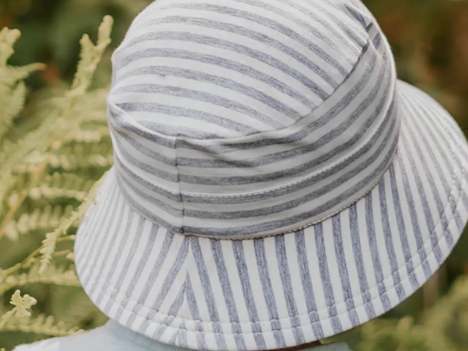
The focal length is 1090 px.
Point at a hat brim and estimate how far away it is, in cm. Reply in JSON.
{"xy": [292, 260], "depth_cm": 67.4}
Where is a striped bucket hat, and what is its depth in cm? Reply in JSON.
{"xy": [268, 169], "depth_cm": 65.5}
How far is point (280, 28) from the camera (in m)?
0.66
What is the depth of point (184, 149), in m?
0.64
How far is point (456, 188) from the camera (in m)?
0.76
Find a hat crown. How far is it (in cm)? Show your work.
Position in the image: (251, 102)
Opposite edges: (116, 162), (387, 44)
Size in the image = sqrt((387 - 116)^2 + (162 - 44)^2) = 296 px
Real size ≈ 18.0 cm
Distance = focal length * real size / size in the image = 1090 * 18.0 / 296 = 66.3 cm
